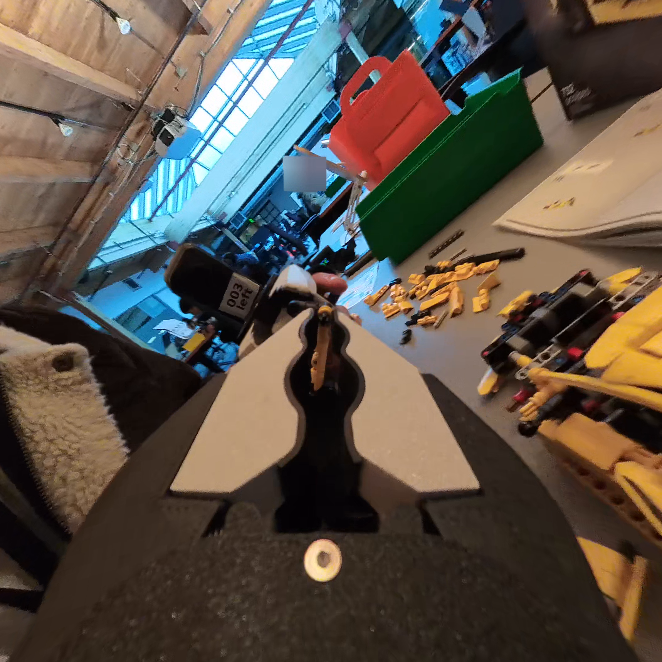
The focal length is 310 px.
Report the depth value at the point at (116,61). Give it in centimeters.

367.1

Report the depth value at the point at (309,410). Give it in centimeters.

34.4

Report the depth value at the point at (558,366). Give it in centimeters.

16.8

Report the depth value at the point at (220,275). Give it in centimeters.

29.2

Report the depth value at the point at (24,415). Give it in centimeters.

21.0

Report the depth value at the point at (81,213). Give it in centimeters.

470.7

